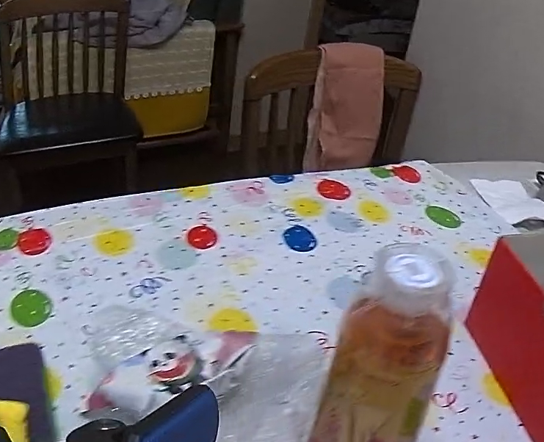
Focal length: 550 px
camera to the red box near [531, 357] distance pls
(Unit: centimeters) Leave out the unit. 40.6
Estimate depth: the orange drink bottle near [384, 379]. (Unit: centimeters) Leave out the unit. 28.6
Find which of the pink cloth near [347, 104] and the spot at pixel [172, 320] lies farther from the camera. pink cloth near [347, 104]
What's the as-the-crow-flies distance from the spot at pixel [406, 416] to the spot at pixel [172, 320], in centimeters? Leave out the unit. 25.3
